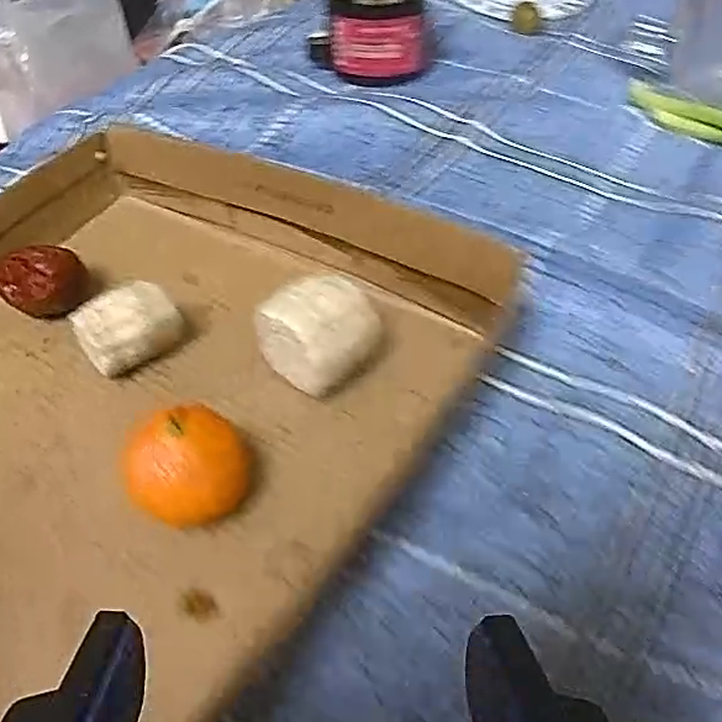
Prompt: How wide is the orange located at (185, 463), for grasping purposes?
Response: 0.036 m, roughly.

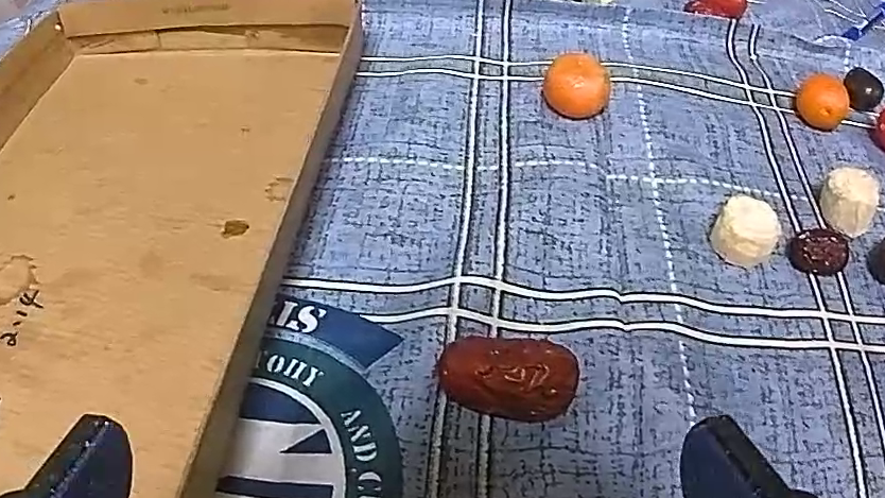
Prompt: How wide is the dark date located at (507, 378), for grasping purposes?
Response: 0.025 m, roughly.

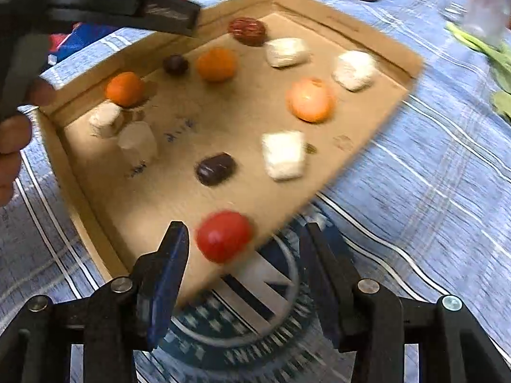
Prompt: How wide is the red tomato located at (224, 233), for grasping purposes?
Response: 0.031 m, roughly.

